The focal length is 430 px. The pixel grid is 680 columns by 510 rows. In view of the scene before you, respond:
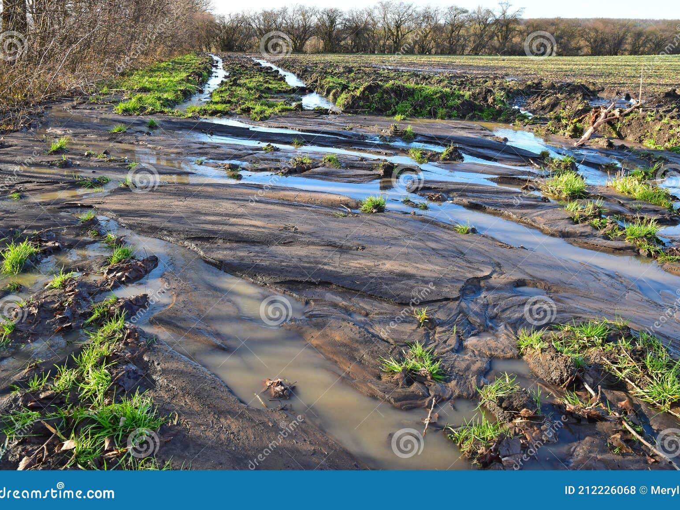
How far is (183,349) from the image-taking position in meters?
3.97

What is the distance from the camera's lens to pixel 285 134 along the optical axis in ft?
43.2

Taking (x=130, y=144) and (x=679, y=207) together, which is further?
(x=130, y=144)

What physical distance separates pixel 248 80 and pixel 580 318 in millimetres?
24496

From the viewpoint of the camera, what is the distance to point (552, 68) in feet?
119

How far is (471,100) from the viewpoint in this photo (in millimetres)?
18318

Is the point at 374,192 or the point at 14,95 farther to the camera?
the point at 14,95

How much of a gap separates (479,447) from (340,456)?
1.03 m

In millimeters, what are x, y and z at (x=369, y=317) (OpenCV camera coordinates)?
(317, 667, 4557)

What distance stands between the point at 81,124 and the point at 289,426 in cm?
1267

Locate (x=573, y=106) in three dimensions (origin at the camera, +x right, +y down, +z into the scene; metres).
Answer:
(9.74, -6.17, 17.69)

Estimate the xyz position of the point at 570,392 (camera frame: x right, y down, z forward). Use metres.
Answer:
(2.04, 1.22, 3.74)

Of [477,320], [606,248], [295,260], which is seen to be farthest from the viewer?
[606,248]

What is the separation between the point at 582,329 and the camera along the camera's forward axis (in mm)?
4336

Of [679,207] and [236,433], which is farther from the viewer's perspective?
[679,207]

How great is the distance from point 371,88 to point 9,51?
12.6 meters

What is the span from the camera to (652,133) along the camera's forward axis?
45.8 ft

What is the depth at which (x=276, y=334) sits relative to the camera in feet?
14.0

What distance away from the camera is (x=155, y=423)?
3067 millimetres

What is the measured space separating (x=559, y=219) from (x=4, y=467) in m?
7.92

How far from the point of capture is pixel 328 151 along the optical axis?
38.6 feet

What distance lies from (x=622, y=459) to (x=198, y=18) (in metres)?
53.9

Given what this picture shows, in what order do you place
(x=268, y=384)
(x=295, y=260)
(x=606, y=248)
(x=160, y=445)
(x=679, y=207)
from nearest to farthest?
(x=160, y=445)
(x=268, y=384)
(x=295, y=260)
(x=606, y=248)
(x=679, y=207)
